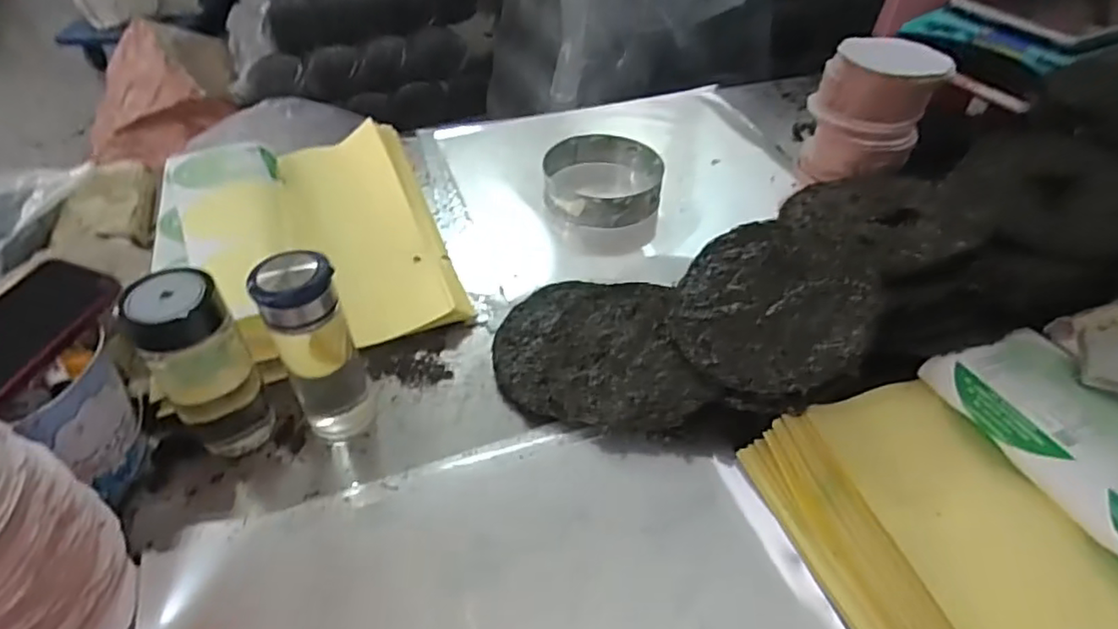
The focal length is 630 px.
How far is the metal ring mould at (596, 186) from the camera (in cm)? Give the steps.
Opposite edges: (542, 168), (665, 168)
Actual size ≈ 17.9 cm
Apparent size = 665 − 542 = 123 px
Distance from the camera = focal length × actual size ÷ apparent size = 630 × 17.9 ÷ 123 = 91.7 cm
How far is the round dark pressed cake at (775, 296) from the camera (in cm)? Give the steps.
Opposite edges: (673, 302), (880, 302)
Actual size ≈ 21.2 cm
Apparent size = 880 − 673 = 207 px
Distance from the camera = focal length × actual size ÷ apparent size = 630 × 21.2 ÷ 207 = 64.5 cm
